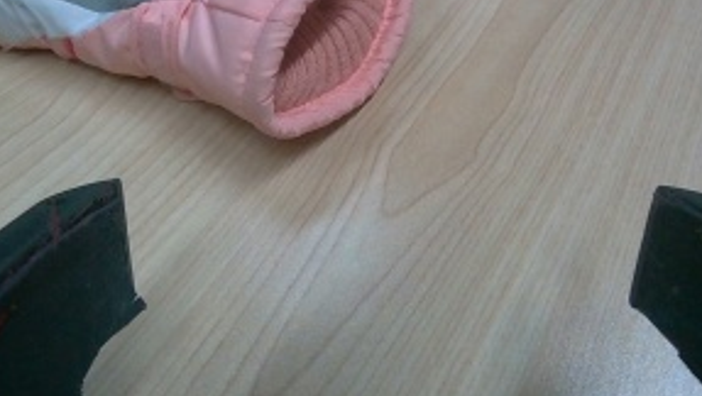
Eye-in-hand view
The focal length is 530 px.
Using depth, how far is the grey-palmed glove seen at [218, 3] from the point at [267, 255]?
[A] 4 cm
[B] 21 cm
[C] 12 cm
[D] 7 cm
D
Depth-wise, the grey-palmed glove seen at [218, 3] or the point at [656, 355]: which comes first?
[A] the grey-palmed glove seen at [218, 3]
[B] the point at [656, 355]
B
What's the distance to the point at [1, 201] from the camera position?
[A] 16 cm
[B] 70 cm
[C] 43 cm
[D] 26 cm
A
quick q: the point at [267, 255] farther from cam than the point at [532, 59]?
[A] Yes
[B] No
B
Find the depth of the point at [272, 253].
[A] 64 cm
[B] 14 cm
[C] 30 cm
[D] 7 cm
B
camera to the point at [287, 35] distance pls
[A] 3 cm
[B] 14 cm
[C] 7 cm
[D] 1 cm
B
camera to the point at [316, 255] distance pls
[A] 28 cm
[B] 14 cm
B
